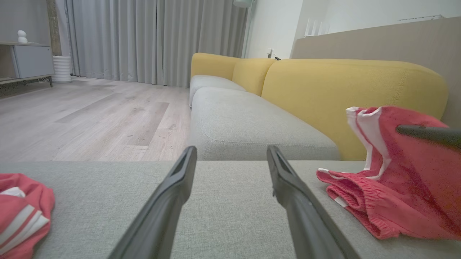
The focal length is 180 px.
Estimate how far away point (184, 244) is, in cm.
18.2
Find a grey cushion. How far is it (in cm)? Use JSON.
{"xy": [239, 123], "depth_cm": 66.8}
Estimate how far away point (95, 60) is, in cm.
295.9
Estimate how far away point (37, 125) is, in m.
1.160
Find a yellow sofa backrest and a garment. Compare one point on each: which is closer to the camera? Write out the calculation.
Yellow sofa backrest: pixel (314, 87), depth: about 93.2 cm
Garment: pixel (401, 196), depth: about 23.3 cm
Compare the depths: 23.3 < 93.2
Answer: garment
